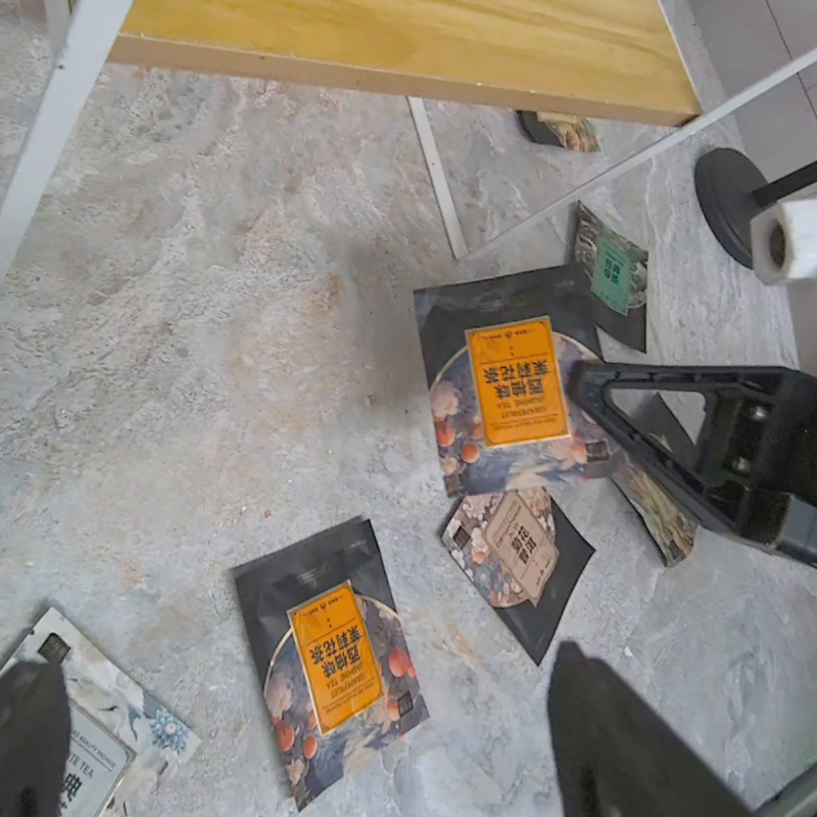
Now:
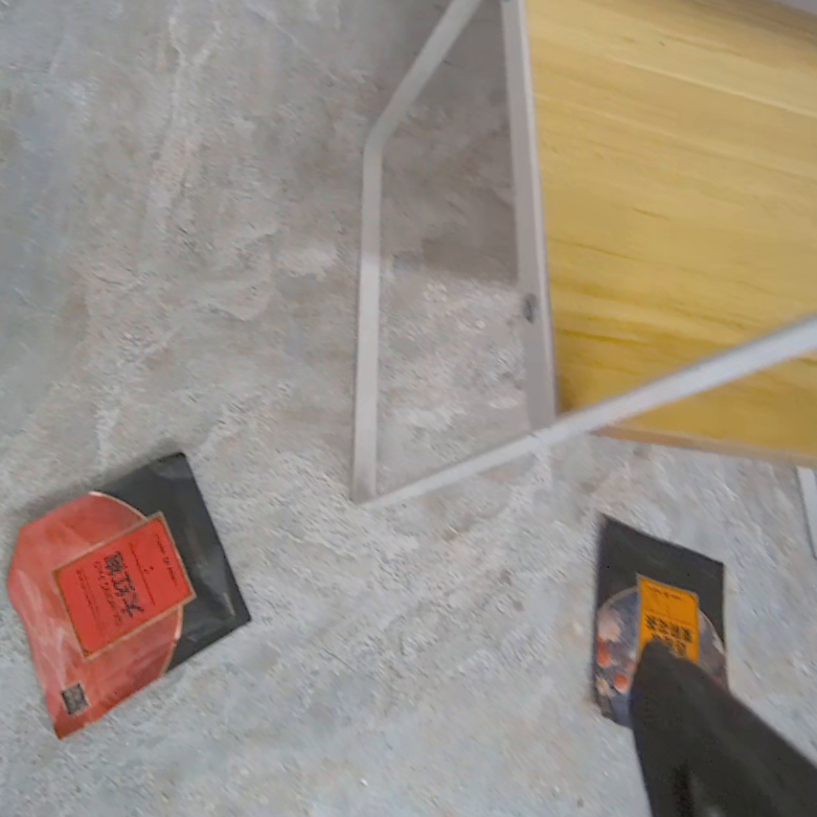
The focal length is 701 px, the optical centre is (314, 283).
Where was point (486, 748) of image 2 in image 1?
[164, 491]
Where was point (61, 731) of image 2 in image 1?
out of view
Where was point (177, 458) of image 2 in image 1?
out of view
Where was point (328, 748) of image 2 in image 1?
out of view
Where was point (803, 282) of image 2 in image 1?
out of view
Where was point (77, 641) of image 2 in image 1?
out of view
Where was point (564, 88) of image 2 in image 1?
out of view
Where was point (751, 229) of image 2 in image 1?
out of view
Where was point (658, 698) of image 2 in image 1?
on the gripper
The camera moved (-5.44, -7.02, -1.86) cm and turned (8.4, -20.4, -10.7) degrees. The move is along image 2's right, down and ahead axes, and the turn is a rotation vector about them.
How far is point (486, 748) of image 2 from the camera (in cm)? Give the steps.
In image 1: (164, 491)
Lens distortion: small, but non-square pixels can throw off triangulation
Depth by eye ≈ 31.6 cm
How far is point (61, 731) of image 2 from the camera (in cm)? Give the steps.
In image 1: out of view, so can't triangulate
Depth by eye ≈ 27.3 cm
